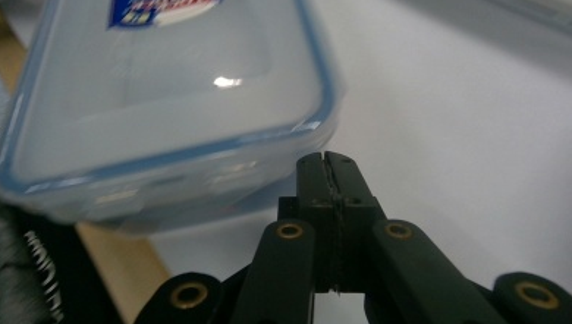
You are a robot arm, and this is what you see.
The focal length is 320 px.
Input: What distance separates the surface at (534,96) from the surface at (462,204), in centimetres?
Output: 8.6 cm.
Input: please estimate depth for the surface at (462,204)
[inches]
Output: 6.1 in.
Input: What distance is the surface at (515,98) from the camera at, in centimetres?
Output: 17.9 cm.
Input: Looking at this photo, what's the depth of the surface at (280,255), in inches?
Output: 2.5 in.
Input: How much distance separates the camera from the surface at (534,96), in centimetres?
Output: 17.8 cm.
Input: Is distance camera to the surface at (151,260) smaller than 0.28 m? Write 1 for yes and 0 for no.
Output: 1
